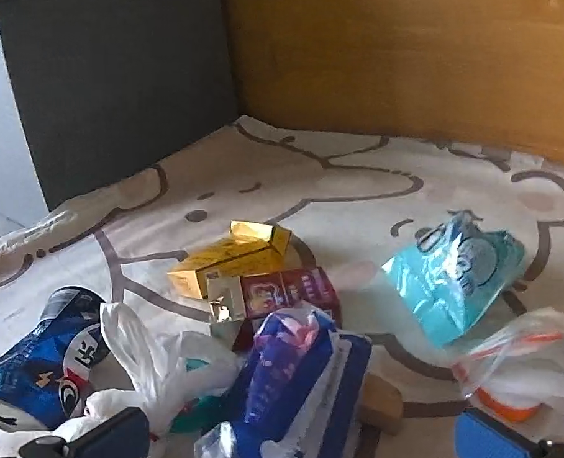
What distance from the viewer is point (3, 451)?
233mm

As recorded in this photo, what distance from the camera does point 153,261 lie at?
1.388 ft

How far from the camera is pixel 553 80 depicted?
1.448 ft

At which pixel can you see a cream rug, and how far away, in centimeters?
[428,174], 51.2 centimeters

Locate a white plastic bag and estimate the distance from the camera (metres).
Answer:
(155, 367), 0.213 metres

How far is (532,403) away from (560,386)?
0.74 inches

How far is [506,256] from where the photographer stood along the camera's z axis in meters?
0.29

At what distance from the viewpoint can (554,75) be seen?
43.8 centimetres

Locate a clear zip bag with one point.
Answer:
[522,367]

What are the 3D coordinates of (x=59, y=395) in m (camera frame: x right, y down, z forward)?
(-0.131, 0.091, 0.234)

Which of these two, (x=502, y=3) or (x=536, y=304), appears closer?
(x=536, y=304)

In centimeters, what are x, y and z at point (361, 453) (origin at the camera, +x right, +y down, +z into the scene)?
(4.0, 11.4, 21.5)

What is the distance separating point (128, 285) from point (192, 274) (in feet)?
0.30

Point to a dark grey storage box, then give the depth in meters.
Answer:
(105,62), 0.535 meters

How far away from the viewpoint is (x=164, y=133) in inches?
24.81

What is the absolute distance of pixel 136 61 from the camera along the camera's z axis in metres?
0.57

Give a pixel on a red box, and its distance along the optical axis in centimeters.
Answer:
(292, 289), 31.7 centimeters

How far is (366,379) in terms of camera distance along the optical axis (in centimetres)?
24.2

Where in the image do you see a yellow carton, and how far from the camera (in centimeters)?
[230,261], 34.9 centimeters

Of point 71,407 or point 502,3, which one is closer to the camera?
point 71,407

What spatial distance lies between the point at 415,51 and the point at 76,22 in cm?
41.6

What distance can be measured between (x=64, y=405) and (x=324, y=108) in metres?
0.54

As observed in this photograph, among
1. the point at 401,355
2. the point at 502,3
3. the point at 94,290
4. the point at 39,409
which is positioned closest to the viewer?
the point at 39,409
